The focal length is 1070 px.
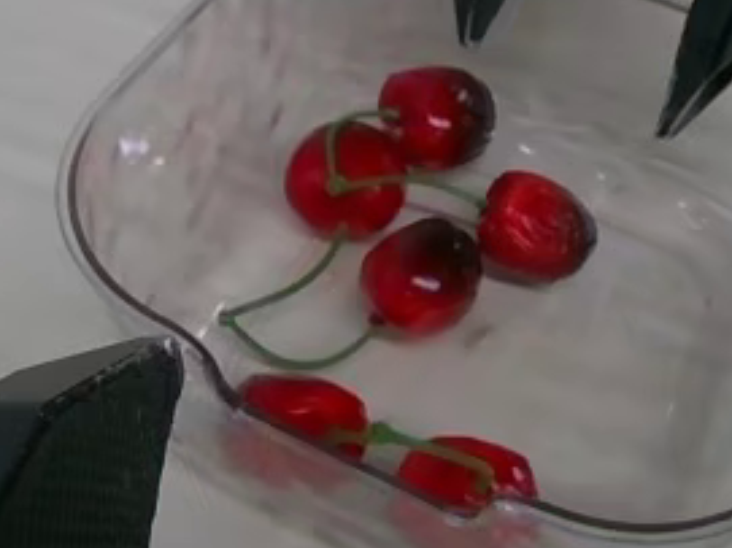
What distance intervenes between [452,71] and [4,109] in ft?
0.42

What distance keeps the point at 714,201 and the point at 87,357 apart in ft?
0.79

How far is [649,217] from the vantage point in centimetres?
29.4

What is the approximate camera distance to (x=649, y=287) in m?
0.28

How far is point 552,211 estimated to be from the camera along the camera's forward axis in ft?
0.89

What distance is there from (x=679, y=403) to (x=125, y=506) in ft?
0.65

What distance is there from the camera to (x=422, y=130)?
28.3cm

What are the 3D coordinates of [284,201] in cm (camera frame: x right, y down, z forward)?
(-2.1, -2.0, 28.9)

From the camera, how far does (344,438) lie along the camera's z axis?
237 millimetres

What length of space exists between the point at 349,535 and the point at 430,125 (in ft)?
0.36

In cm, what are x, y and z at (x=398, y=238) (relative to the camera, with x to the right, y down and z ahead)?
(0.8, -0.9, 25.6)

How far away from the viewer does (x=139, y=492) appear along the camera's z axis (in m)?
0.09

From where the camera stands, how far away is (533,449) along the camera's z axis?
0.827 feet

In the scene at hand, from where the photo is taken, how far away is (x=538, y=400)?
0.26 metres

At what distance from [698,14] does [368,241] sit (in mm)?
108

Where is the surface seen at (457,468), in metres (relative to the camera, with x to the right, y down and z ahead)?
(0.020, 0.042, 0.231)

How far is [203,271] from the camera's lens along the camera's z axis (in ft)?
0.88
